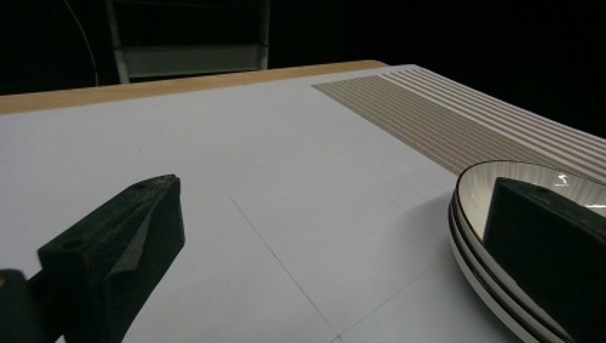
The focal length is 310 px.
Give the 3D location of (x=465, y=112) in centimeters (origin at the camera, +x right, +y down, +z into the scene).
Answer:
(24.2, -8.9, 46.2)

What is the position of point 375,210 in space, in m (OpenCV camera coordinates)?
(0.061, 0.033, 0.262)

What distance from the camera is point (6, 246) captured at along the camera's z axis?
189 millimetres

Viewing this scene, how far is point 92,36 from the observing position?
130.2 cm

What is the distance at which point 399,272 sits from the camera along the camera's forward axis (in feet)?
0.70

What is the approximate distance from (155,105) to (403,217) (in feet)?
0.99

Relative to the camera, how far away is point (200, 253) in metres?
0.20

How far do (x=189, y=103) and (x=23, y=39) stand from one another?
1319mm

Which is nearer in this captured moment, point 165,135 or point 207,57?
point 165,135

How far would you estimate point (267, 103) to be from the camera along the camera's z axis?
40.6cm

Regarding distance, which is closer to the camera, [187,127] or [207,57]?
[187,127]

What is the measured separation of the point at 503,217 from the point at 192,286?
167mm

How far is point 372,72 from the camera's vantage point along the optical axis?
56.3 centimetres

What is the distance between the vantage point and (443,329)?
18.2 centimetres

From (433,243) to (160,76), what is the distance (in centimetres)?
157.8

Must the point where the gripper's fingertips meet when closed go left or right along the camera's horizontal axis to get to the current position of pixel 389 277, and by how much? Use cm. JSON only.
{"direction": "right", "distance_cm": 4.8}

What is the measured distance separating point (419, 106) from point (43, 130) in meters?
0.46

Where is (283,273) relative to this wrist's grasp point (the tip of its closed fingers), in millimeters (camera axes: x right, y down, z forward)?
(-22, 58, 87)

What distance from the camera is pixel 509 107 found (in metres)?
0.50

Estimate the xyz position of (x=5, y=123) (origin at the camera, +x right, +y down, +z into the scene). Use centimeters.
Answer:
(-28.5, -4.6, 29.5)

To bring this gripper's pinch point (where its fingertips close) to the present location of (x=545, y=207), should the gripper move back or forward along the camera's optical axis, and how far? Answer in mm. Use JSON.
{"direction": "back", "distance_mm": 42}

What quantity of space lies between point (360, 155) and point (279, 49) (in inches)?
56.75

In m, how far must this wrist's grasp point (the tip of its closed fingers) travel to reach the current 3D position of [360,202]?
0.16

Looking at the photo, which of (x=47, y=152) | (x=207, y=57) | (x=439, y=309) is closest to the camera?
(x=439, y=309)

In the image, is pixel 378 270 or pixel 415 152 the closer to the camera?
pixel 378 270

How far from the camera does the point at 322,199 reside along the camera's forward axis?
265 millimetres

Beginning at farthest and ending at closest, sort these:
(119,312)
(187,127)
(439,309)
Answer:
(187,127)
(439,309)
(119,312)
